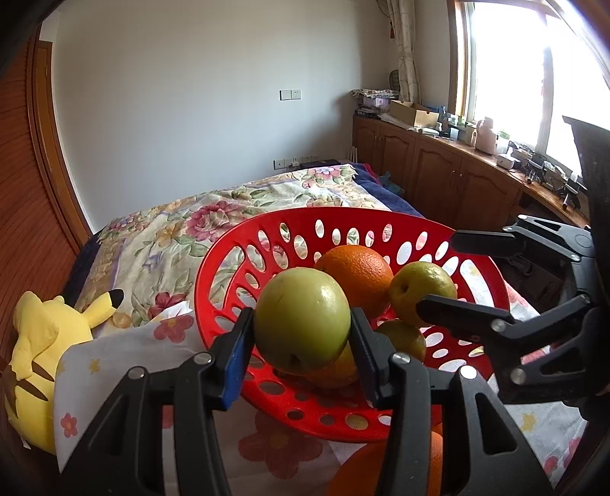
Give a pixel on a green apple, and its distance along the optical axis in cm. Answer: (x=302, y=324), 9.2 centimetres
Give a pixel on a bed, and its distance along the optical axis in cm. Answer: (x=182, y=232), 84.6 centimetres
